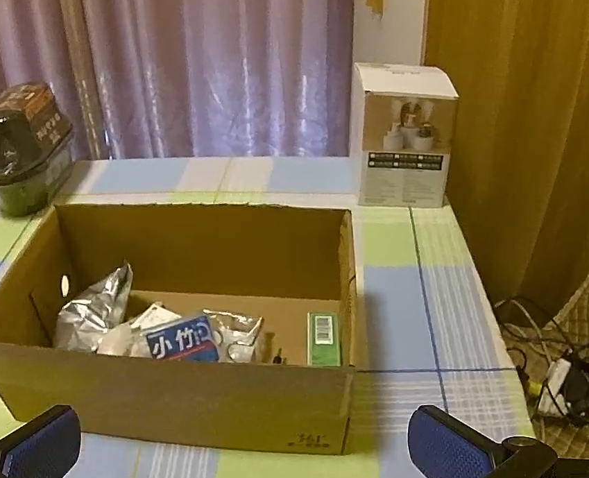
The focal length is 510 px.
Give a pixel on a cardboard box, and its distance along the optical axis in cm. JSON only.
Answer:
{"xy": [172, 395], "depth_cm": 38.5}

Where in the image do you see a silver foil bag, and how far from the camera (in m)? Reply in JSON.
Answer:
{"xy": [92, 312], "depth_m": 0.490}

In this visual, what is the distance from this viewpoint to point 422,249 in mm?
657

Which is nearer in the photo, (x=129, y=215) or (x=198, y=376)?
(x=198, y=376)

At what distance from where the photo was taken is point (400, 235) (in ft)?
2.234

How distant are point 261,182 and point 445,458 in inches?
27.17

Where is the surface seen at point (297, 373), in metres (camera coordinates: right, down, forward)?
(0.003, 0.092, 0.358)

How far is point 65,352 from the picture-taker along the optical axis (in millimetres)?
363

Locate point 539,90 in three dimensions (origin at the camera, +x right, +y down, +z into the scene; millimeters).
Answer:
(403, -247, 775)

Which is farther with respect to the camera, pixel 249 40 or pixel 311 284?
pixel 249 40

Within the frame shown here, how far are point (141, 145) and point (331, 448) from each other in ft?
4.771

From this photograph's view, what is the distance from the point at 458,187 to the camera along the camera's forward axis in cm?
89.1

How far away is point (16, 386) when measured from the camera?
400mm

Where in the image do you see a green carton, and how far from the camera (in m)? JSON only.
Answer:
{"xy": [325, 338], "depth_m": 0.468}

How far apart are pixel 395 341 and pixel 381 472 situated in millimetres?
150

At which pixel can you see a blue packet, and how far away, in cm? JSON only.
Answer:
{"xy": [182, 341], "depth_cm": 45.4}

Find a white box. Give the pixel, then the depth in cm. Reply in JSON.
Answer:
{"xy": [404, 135], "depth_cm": 66.0}

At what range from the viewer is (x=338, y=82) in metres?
1.563

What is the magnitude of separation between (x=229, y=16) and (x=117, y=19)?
339 mm

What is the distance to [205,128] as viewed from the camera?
5.473 feet

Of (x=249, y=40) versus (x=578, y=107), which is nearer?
(x=578, y=107)

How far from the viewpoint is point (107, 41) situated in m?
1.463
